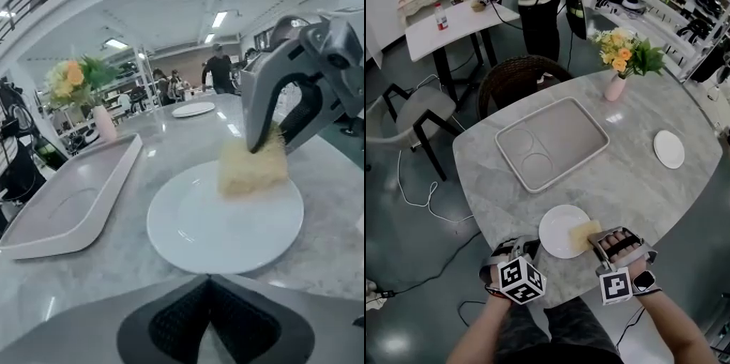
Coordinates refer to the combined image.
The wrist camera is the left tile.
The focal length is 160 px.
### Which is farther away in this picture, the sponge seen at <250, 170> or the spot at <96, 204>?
the spot at <96, 204>

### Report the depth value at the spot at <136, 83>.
91.8 in

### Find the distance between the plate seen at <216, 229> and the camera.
5.2 in

